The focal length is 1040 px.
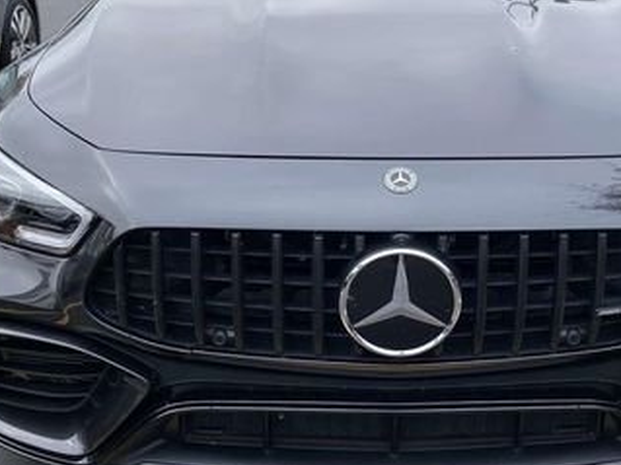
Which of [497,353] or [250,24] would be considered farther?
[250,24]

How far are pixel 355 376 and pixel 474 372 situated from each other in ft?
0.79

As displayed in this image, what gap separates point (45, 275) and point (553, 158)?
3.58 feet

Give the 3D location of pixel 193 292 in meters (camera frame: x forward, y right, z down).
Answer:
(2.12, -0.23, 0.12)

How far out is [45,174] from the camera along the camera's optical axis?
225 cm

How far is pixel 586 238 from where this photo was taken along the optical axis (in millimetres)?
2087

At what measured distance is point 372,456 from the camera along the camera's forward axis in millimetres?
2211

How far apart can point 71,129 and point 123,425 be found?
65 centimetres

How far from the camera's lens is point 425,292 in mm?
2070

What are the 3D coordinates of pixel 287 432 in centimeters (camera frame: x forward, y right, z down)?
(222, -5, 42)

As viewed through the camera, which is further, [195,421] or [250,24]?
[250,24]

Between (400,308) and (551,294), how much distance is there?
315mm

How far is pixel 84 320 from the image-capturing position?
2194 millimetres

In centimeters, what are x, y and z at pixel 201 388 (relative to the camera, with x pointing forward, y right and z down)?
(217, -22, 32)

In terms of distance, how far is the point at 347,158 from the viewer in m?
2.16

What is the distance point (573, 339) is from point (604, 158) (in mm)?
389

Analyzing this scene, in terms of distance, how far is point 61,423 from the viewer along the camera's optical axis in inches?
90.8

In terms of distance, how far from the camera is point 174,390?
2177mm

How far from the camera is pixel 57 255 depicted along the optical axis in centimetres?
221

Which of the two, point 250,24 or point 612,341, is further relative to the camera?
point 250,24

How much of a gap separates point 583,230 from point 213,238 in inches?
29.4
